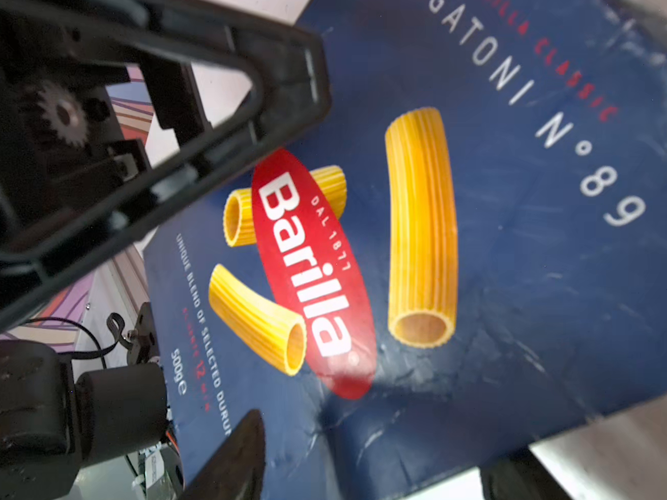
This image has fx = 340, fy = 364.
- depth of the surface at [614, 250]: 6.0 cm
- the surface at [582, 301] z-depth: 6.3 cm
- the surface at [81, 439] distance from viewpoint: 25.5 cm
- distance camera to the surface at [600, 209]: 6.2 cm
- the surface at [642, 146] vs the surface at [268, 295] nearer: The surface at [642, 146]
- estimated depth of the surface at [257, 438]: 9.1 cm
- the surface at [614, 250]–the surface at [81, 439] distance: 31.9 cm
